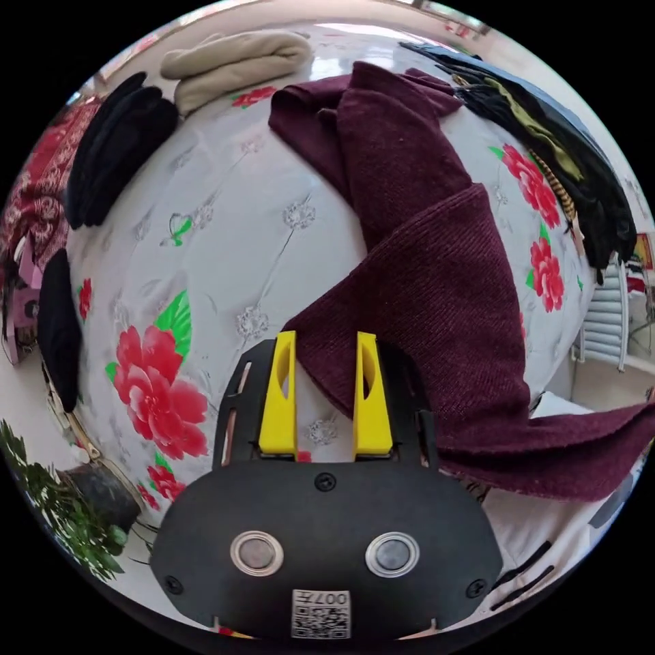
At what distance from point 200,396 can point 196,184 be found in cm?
23.8

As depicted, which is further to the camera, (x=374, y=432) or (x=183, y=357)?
(x=183, y=357)

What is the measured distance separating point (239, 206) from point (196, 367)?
0.543ft

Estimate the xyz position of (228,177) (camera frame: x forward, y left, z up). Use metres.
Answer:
(0.148, 0.109, 0.168)

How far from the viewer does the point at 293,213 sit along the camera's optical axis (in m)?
0.154

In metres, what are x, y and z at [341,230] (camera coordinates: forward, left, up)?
(0.157, -0.010, 0.093)

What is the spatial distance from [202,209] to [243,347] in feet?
0.511

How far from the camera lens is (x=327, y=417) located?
0.169m

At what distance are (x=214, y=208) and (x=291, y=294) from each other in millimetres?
129

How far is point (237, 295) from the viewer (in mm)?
159

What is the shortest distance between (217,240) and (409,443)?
21.2cm

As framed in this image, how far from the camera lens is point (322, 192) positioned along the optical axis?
6.03 inches

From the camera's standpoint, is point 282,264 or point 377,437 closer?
point 377,437

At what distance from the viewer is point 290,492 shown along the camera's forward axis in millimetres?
43

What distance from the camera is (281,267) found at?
0.158 m

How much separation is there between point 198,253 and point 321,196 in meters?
0.132

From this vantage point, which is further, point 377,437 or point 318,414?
point 318,414

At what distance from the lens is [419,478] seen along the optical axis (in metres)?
0.046

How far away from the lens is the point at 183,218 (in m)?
0.150

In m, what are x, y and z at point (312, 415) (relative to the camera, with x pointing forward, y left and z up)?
(0.169, 0.016, -0.076)

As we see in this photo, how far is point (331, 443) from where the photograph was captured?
171mm
